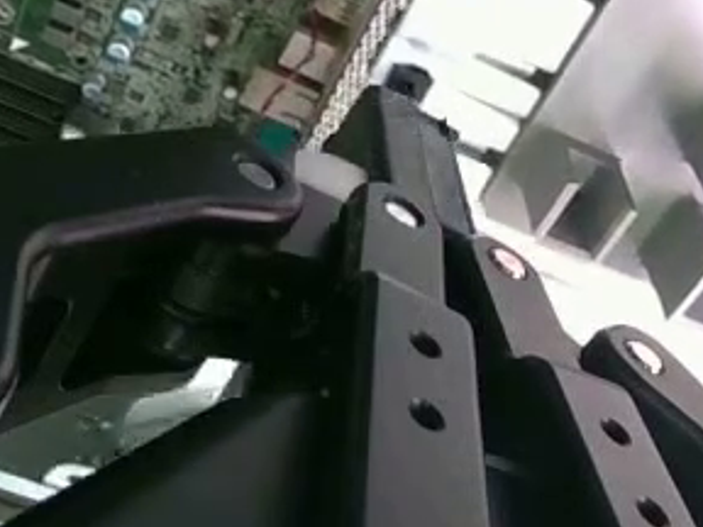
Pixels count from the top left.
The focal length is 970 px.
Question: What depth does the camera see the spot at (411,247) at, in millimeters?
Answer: About 118 mm.

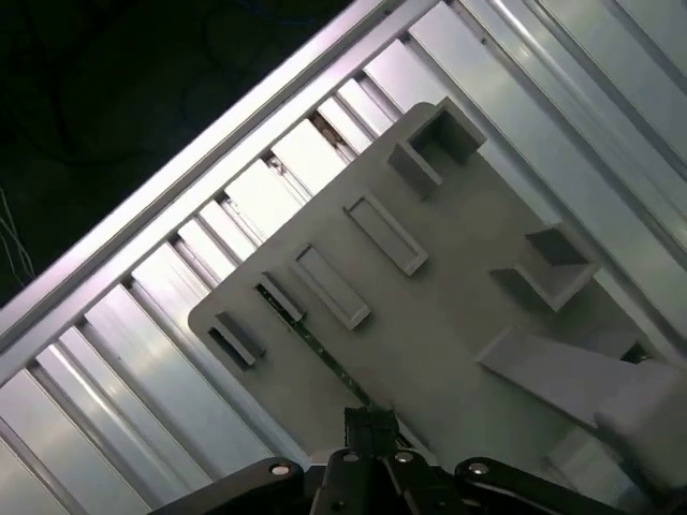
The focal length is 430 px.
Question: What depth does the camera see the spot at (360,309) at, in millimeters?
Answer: About 254 mm.

